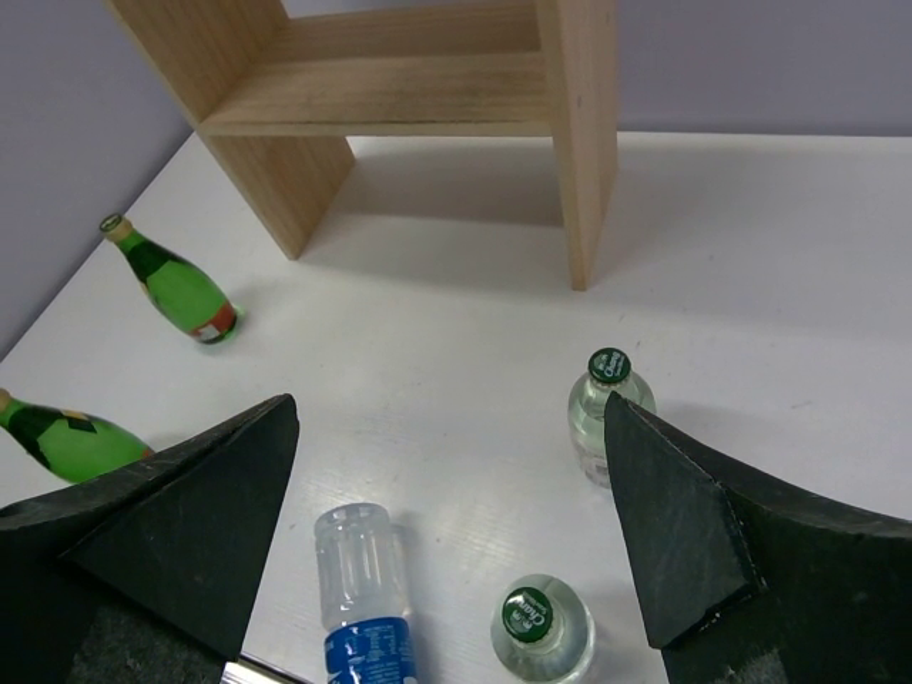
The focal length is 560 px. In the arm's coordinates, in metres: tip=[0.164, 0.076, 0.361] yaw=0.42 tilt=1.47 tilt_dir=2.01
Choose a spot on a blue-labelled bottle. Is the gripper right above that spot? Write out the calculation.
Blue-labelled bottle: at (362, 584)
Spot straight below the gripper: (554, 578)
Offset right in the image ≈ -0.158 m
Offset up in the image ≈ 0.016 m
Image right, in the arm's axes = (cos(yaw), sin(yaw)) = (cos(0.42), sin(0.42)) = (0.913, 0.408)
Image up, in the arm's axes = (-sin(yaw), cos(yaw)) = (-0.408, 0.913)
Move = offset right × image right + offset up × image up = -0.158 × (0.913, 0.408) + 0.016 × (-0.408, 0.913) = (-0.151, -0.050) m
Target = tip + move = (0.164, 0.076) + (-0.151, -0.050) = (0.013, 0.026) m
Distance to move = √((-0.151)² + (-0.050)²) = 0.159 m
Lined up (within 0.02 m)? 0.159 ≥ 0.02, so no
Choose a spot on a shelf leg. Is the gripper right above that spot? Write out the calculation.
Shelf leg: at (577, 34)
Spot straight below the gripper: (554, 578)
Offset right in the image ≈ 0.063 m
Offset up in the image ≈ 0.357 m
Image right, in the arm's axes = (cos(yaw), sin(yaw)) = (cos(0.42), sin(0.42)) = (0.913, 0.408)
Image up, in the arm's axes = (-sin(yaw), cos(yaw)) = (-0.408, 0.913)
Move = offset right × image right + offset up × image up = 0.063 × (0.913, 0.408) + 0.357 × (-0.408, 0.913) = (-0.088, 0.352) m
Target = tip + move = (0.164, 0.076) + (-0.088, 0.352) = (0.076, 0.428) m
Distance to move = √((-0.088)² + 0.352²) = 0.363 m
Lined up (within 0.02 m)? 0.363 ≥ 0.02, so no
